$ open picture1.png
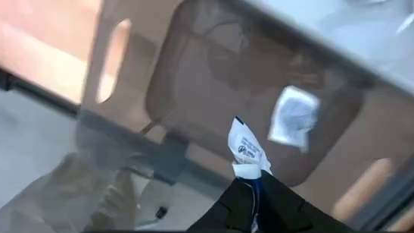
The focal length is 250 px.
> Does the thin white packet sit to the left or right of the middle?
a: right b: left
a: right
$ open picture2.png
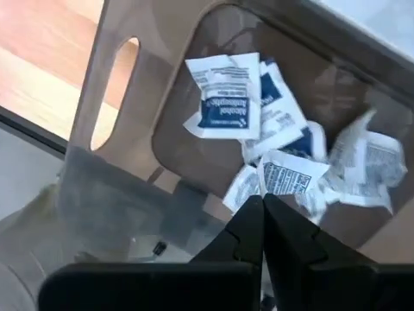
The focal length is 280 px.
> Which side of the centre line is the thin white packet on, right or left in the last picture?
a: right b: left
a: right
